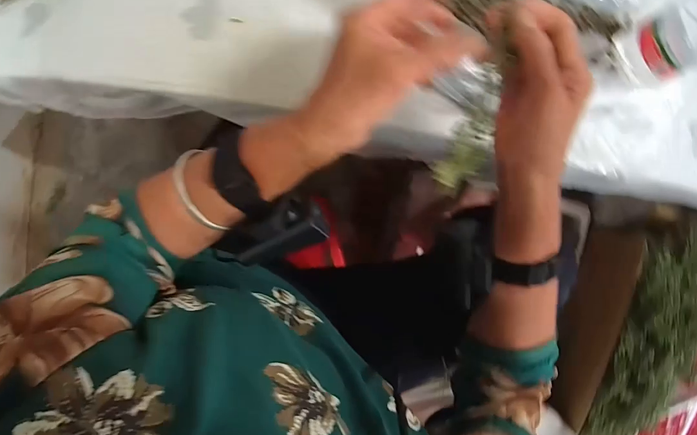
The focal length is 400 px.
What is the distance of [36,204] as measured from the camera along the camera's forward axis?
1039 millimetres

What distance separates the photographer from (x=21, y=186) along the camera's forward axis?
986 millimetres

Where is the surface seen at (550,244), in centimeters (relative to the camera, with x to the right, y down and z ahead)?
(15.3, 2.4, 27.1)

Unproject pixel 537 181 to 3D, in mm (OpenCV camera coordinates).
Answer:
(129, -20, 245)

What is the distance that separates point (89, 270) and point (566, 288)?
3.039ft

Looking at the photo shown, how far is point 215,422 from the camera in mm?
167

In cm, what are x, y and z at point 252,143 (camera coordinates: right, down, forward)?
(-6.3, -4.9, 25.2)

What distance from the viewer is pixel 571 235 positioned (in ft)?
2.638

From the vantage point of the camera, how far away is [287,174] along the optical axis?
268mm

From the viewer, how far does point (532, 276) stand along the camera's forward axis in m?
0.284

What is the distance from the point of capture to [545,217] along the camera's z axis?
26.0 cm

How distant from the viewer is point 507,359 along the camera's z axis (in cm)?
31.7

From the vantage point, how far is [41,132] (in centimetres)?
100.0
